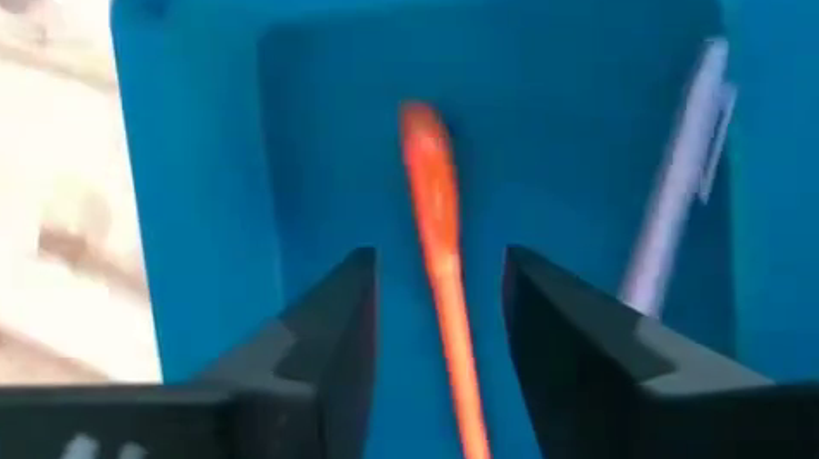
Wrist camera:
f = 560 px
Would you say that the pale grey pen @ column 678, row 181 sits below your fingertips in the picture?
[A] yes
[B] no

[B]

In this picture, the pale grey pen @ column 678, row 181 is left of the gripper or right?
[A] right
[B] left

[A]

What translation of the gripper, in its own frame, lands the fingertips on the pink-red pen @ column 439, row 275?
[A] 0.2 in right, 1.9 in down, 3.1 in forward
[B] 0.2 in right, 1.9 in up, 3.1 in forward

[A]

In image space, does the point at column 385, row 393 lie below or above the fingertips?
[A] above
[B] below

[B]

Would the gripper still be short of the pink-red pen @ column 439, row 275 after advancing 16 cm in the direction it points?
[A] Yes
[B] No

[B]

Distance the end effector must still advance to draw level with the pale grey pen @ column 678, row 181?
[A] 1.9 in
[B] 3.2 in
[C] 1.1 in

[B]

